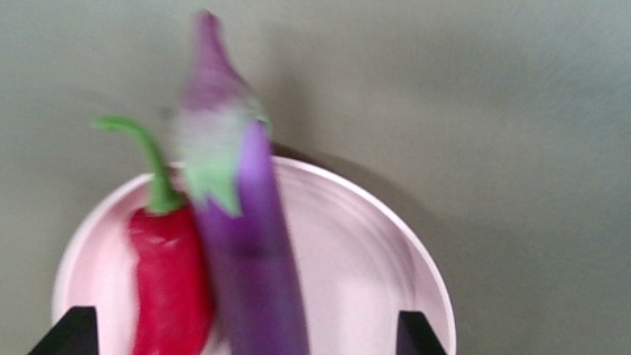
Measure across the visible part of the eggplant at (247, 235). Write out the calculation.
Physical span ≈ 3.4 cm
Edges: (204, 244), (285, 228)
Apparent span = √((285 - 204)² + (244 - 228)²) = 83 px
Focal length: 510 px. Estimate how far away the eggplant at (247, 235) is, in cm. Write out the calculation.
Distance = focal length × physical span / apparent span = 510 × 3.4 / 83 = 20.9 cm
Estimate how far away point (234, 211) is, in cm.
19.4
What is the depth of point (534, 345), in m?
0.260
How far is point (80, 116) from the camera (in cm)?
25.6
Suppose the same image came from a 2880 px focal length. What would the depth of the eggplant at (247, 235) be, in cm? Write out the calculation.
Distance = focal length × physical span / apparent span = 2880 × 3.4 / 83 = 118.0 cm
